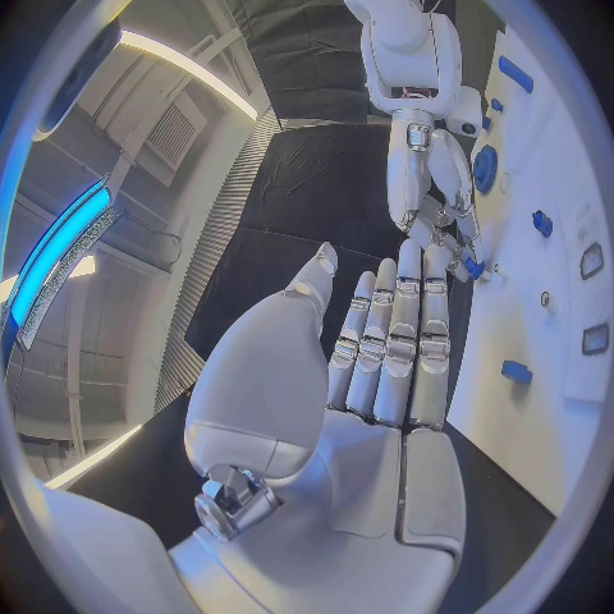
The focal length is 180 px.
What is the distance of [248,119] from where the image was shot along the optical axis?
159.2cm

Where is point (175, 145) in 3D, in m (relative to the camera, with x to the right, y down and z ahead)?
(-1.563, -1.525, 1.343)

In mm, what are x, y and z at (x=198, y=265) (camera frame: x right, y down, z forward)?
(-1039, -319, 1430)

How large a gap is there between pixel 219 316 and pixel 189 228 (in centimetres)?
116.1

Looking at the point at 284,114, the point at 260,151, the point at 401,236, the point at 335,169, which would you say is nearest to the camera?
the point at 401,236

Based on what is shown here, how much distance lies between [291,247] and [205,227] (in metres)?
1.183

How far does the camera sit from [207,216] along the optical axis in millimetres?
1538

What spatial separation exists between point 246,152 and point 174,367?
74.21 inches

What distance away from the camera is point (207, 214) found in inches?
61.36

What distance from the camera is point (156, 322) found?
1.490 meters

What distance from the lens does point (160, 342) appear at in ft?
4.787

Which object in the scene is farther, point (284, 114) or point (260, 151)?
point (260, 151)

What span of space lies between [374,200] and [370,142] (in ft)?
1.224

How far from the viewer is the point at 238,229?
113.0 cm

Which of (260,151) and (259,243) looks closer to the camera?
(259,243)

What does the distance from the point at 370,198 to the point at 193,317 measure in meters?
1.315

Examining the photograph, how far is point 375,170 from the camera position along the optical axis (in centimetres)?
79.9

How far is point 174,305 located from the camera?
1.481m

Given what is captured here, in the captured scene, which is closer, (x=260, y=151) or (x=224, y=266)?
(x=224, y=266)

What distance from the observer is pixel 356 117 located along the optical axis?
0.883 m

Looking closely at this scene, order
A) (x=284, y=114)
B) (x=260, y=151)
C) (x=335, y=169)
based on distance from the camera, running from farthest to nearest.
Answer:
(x=260, y=151), (x=284, y=114), (x=335, y=169)

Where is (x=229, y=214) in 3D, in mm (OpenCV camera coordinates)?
(-715, -672, 1384)

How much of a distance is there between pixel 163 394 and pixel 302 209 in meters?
1.920
